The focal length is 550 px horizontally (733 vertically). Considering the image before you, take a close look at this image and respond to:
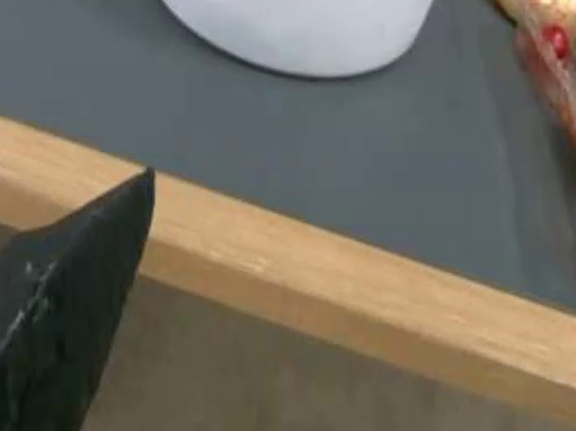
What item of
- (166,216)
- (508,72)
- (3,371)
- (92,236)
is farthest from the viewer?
(508,72)

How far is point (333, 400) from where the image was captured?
3.555 feet

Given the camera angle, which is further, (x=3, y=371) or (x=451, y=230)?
(x=451, y=230)

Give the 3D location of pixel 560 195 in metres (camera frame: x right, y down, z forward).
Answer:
(0.153, -0.009, 0.296)

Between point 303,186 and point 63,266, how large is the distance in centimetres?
18.7

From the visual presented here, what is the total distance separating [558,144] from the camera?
32.2 centimetres

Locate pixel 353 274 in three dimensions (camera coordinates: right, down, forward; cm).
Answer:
(3.0, 1.9, 24.5)

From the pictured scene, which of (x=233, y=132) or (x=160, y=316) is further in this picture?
(x=160, y=316)

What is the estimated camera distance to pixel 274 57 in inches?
11.91

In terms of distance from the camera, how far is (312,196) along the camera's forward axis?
26.8 centimetres

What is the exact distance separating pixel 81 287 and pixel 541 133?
303 mm

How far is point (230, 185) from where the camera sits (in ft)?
0.86

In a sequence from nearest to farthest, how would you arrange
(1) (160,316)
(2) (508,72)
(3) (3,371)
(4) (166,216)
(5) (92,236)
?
(3) (3,371) → (5) (92,236) → (4) (166,216) → (2) (508,72) → (1) (160,316)

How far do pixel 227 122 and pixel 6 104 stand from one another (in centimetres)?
10.2

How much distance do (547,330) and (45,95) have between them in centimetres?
25.1

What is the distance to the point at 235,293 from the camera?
247mm

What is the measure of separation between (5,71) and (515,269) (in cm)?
25.9

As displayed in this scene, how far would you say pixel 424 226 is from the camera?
26.7 centimetres

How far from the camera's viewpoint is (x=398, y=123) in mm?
309

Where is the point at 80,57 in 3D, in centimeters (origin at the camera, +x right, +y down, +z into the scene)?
(-10.7, -6.1, 29.2)

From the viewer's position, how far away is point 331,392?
1093 mm

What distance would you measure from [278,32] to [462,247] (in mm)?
126

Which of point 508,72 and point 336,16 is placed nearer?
point 336,16
